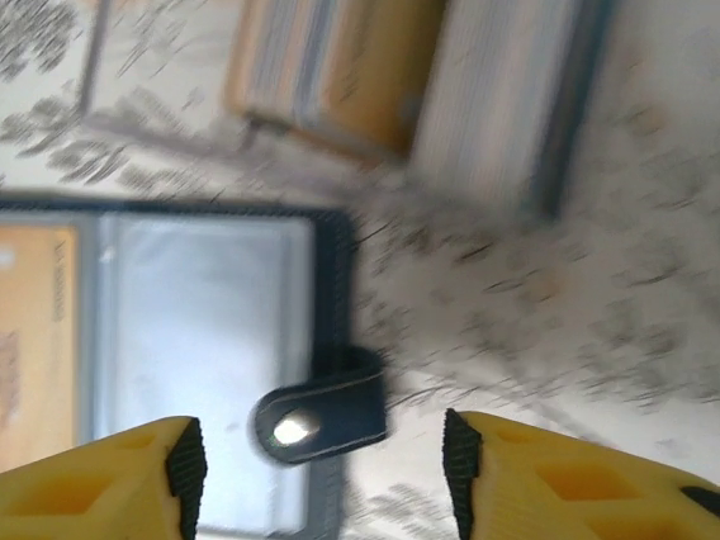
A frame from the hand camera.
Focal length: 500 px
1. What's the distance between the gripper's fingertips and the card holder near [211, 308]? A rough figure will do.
0.07 m
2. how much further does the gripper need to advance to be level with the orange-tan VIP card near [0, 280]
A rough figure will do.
0.07 m
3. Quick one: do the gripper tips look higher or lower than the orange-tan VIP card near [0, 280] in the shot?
lower
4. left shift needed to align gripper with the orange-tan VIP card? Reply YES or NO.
YES
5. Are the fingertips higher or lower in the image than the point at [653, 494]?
higher
